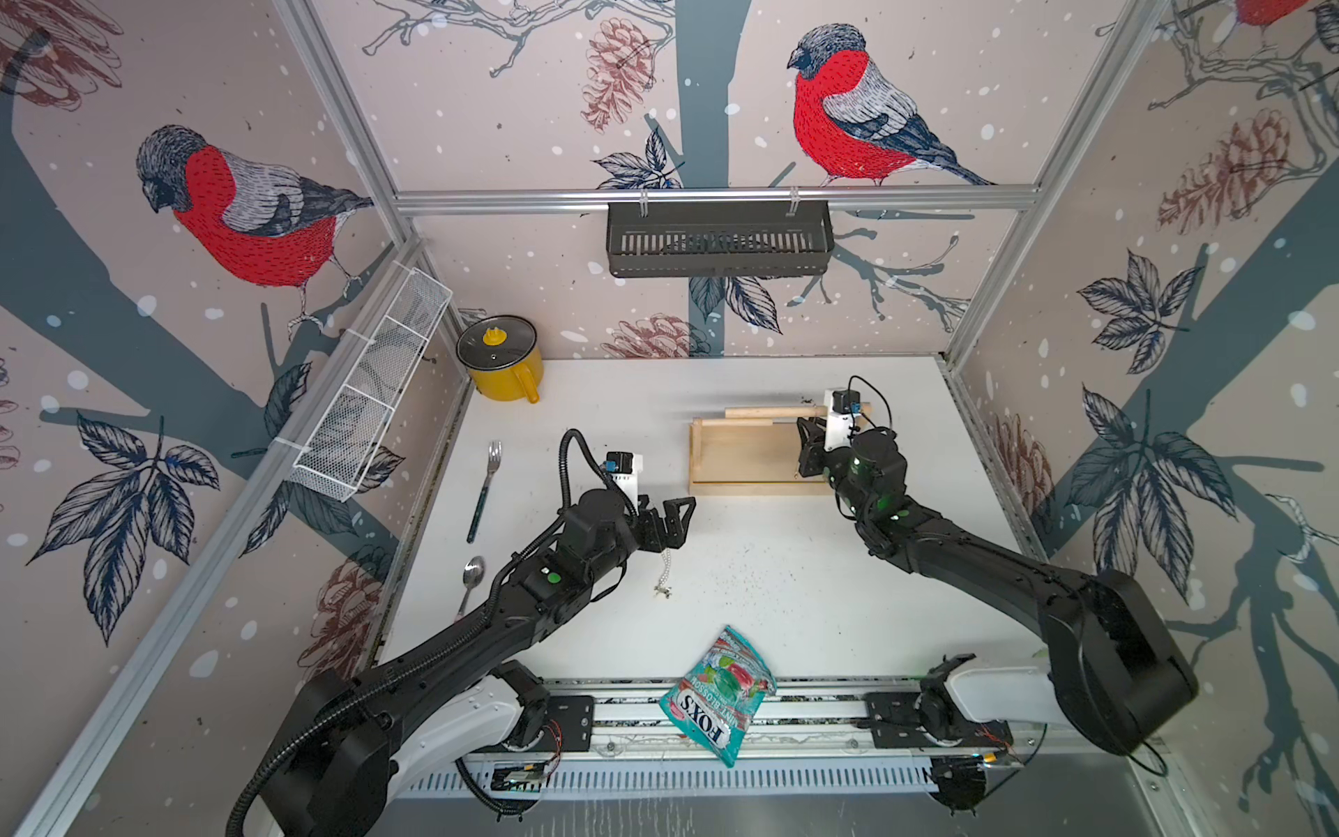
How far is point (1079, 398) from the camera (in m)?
0.832
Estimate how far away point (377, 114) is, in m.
0.840
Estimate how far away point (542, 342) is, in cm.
122.5
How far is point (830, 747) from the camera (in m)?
0.732
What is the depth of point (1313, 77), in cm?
51.0
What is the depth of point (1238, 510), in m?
0.596
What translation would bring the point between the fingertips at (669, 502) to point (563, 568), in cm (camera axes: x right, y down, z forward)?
-12.8, 4.7, -17.7
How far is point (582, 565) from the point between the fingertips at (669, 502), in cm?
22.6
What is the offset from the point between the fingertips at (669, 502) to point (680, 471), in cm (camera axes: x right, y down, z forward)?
1.5, -2.0, 22.6
